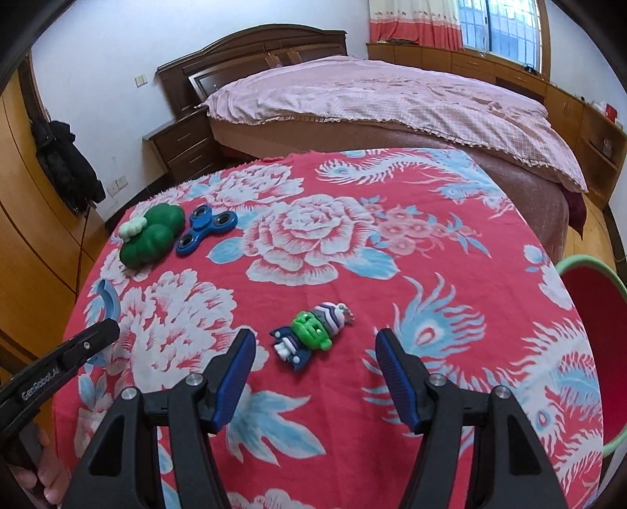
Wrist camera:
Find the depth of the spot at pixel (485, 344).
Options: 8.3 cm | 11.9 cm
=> 11.9 cm
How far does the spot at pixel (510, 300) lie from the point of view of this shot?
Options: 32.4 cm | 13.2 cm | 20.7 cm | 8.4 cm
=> 13.2 cm
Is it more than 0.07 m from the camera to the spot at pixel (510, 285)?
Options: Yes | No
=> Yes
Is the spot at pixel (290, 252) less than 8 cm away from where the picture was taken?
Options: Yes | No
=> No
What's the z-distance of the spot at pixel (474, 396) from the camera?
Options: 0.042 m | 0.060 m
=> 0.060 m
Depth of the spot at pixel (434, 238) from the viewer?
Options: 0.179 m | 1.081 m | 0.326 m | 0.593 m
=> 0.179 m
